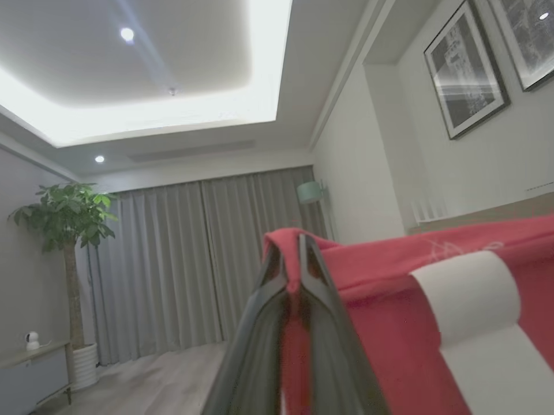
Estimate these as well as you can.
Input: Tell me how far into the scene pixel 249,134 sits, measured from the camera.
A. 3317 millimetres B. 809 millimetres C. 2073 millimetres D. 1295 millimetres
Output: A.
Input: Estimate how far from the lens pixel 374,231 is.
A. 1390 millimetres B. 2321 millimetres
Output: B.
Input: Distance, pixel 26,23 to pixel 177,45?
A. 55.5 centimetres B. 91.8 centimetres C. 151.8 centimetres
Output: B.
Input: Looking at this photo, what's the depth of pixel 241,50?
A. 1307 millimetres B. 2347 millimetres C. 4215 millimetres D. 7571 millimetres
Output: B.
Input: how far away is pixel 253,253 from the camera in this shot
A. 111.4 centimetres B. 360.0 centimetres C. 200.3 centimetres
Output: B.
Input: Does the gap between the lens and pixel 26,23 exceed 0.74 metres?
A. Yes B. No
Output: A.
